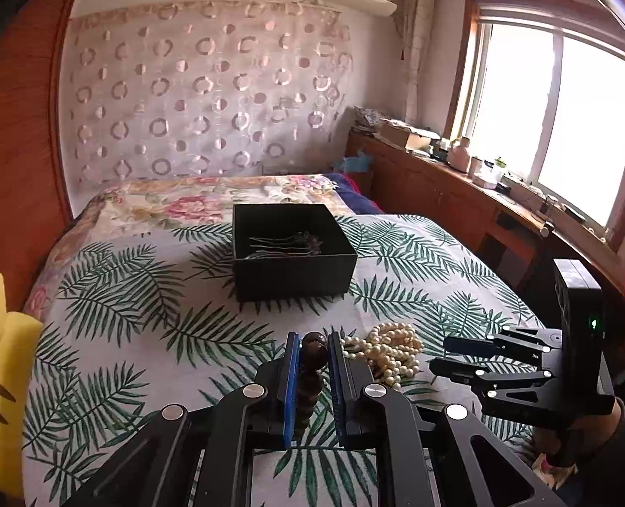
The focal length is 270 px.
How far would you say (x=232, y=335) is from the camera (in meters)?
0.23

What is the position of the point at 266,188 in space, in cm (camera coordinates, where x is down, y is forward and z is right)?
(-33.8, 132.6, -23.4)

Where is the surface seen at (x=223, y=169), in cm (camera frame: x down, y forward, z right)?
(-68.7, 198.1, -71.4)

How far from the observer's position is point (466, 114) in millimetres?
1621

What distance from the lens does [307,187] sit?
1.41 m

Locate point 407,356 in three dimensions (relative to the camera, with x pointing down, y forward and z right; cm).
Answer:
(9.9, 23.0, 9.3)

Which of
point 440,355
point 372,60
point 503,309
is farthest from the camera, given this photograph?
point 372,60

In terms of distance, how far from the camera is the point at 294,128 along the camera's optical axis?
2.00m

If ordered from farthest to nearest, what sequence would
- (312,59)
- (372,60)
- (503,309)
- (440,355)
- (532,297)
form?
(372,60)
(312,59)
(532,297)
(503,309)
(440,355)

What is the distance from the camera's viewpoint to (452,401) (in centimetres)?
19.5

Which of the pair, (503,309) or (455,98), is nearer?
(503,309)

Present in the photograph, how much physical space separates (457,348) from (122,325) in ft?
1.12

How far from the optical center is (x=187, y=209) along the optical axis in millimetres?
1042

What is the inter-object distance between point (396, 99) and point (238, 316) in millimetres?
2357

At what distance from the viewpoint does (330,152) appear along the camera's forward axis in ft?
7.29

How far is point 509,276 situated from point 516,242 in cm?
24.4

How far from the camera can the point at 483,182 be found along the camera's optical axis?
1.25 m

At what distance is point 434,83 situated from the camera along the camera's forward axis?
167.9 centimetres

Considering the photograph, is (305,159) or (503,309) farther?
(305,159)

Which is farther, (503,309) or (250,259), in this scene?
(503,309)

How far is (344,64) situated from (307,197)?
4.781 feet

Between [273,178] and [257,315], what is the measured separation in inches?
50.28

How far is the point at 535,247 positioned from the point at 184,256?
137.4 centimetres
